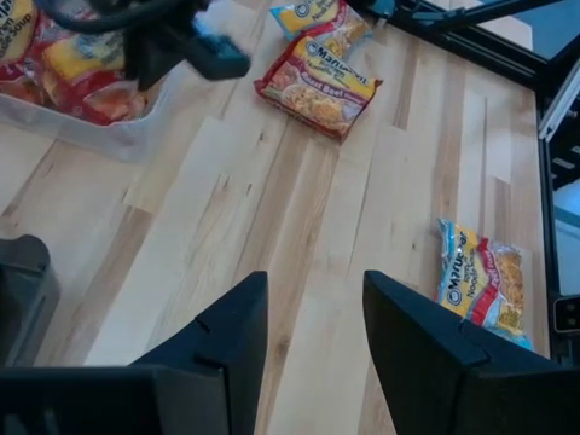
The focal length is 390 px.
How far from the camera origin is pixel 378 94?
592 millimetres

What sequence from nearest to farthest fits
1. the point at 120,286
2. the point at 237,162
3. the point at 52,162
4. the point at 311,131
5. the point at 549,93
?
the point at 120,286 → the point at 52,162 → the point at 237,162 → the point at 311,131 → the point at 549,93

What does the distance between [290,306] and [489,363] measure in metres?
0.36

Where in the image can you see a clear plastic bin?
(125, 127)

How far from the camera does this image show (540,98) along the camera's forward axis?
70.7cm

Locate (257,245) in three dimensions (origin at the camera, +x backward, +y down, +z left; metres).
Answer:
(-0.432, 0.031, 0.036)

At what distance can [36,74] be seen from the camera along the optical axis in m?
0.36

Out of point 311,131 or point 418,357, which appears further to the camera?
point 311,131

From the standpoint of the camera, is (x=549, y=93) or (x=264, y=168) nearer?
(x=264, y=168)

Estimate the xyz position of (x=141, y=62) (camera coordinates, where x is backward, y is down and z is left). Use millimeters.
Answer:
(-360, -145, 138)

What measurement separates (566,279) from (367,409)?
182.5cm

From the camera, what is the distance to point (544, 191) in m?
0.61

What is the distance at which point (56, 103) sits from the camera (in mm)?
366

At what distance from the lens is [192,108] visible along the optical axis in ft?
1.59

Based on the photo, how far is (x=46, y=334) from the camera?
334 millimetres

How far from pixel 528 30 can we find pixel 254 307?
0.93 meters

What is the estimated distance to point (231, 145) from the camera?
477mm

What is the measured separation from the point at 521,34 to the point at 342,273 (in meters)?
0.66
